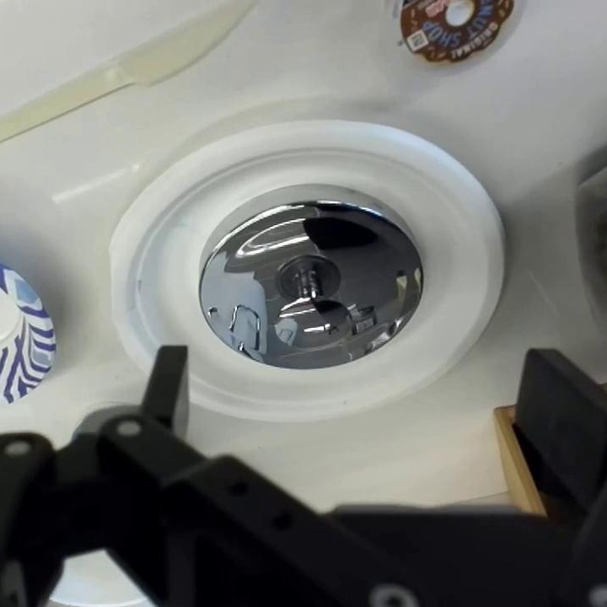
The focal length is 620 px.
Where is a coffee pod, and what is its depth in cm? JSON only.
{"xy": [438, 33], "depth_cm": 22.6}
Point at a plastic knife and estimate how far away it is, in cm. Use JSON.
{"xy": [126, 78], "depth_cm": 28.4}
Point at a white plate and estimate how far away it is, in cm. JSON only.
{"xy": [159, 278], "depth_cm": 35.8}
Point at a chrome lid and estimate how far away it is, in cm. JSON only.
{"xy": [311, 308], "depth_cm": 37.5}
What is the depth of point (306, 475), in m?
0.516
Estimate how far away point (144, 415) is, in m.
0.120
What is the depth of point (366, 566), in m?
0.073
